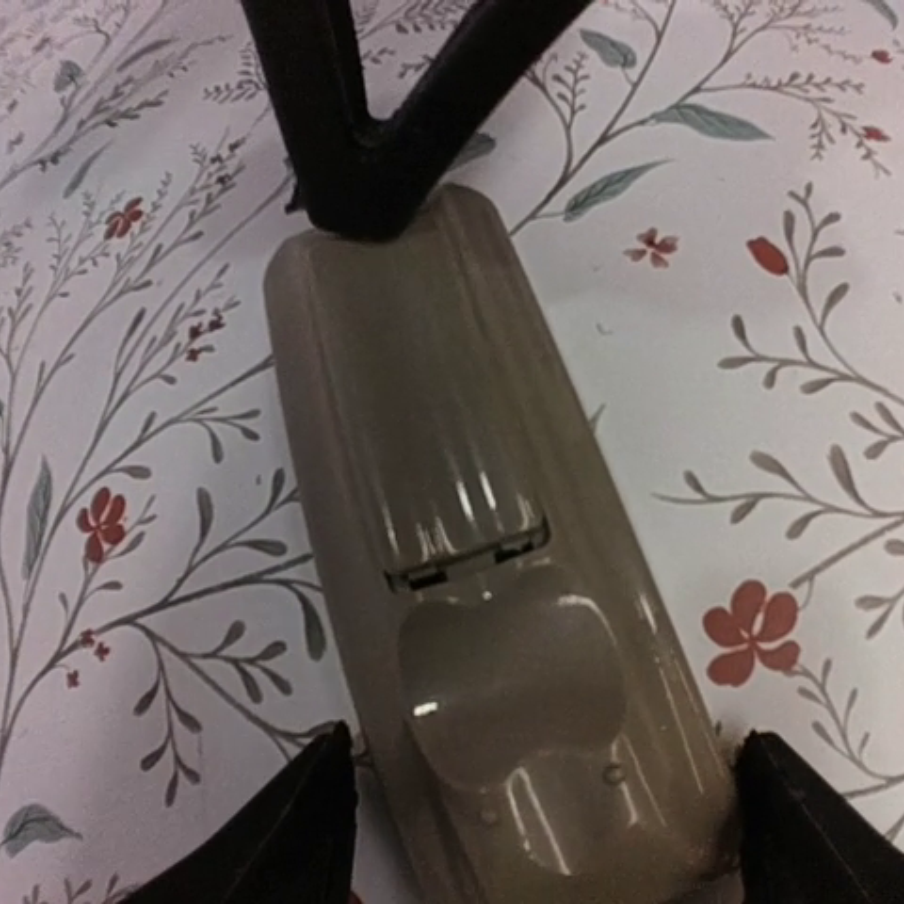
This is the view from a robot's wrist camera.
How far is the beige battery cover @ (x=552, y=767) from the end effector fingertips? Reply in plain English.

The beige battery cover @ (x=552, y=767) lies roughly 20 millimetres from the fingertips.

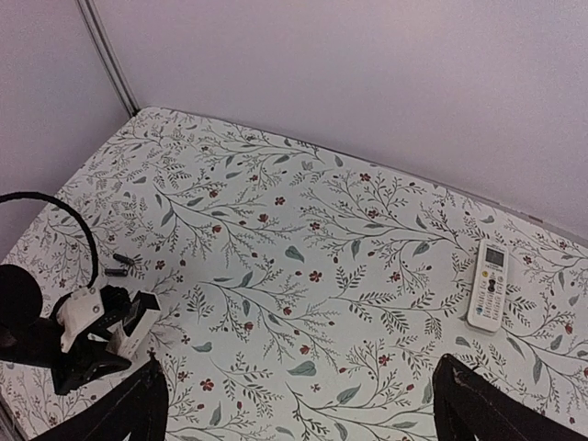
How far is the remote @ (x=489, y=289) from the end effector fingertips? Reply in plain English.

The remote @ (x=489, y=289) lies roughly 359 millimetres from the fingertips.

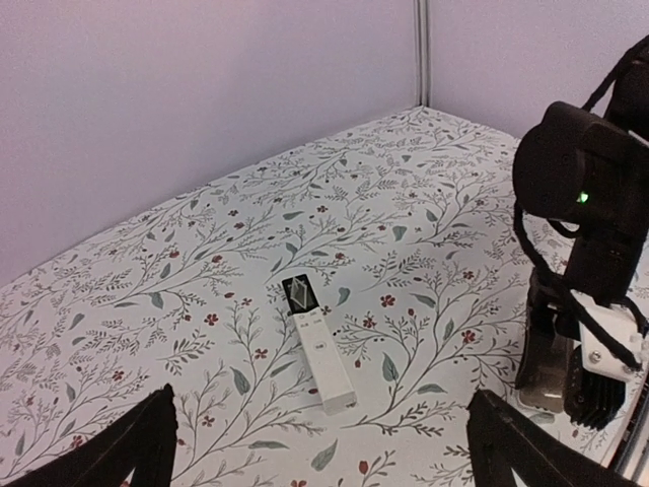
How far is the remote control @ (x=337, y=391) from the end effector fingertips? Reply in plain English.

The remote control @ (x=337, y=391) lies roughly 188 millimetres from the fingertips.

